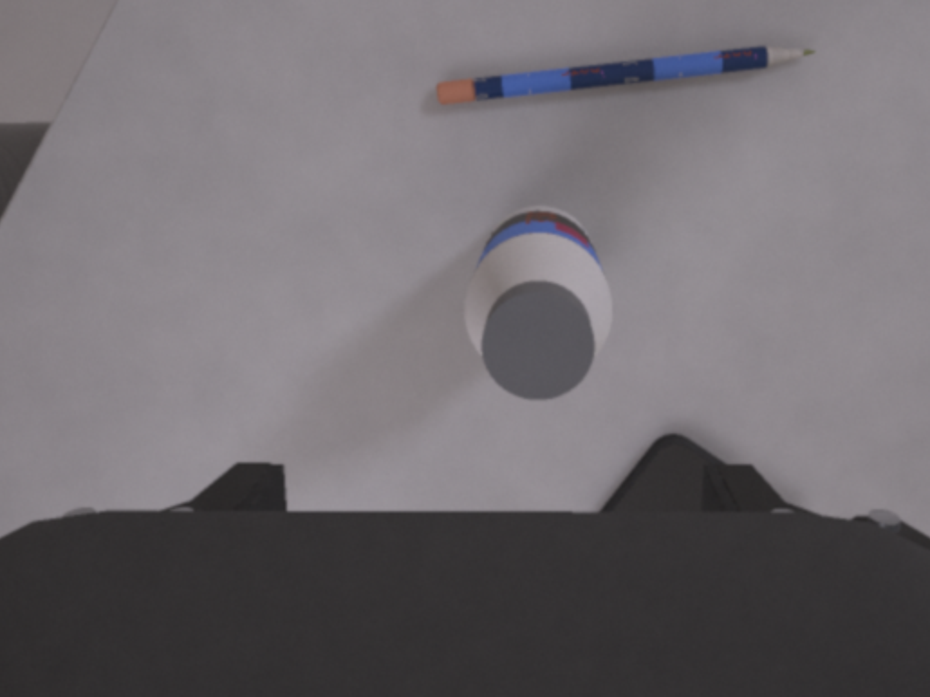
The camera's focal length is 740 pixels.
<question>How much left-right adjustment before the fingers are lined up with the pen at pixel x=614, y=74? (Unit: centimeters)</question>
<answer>Right 3.5 cm</answer>
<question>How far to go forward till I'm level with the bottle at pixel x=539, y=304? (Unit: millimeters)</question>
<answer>59 mm</answer>
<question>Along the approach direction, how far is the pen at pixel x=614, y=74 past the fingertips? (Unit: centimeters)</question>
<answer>16.2 cm</answer>
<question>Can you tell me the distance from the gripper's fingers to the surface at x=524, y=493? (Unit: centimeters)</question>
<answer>19.7 cm</answer>
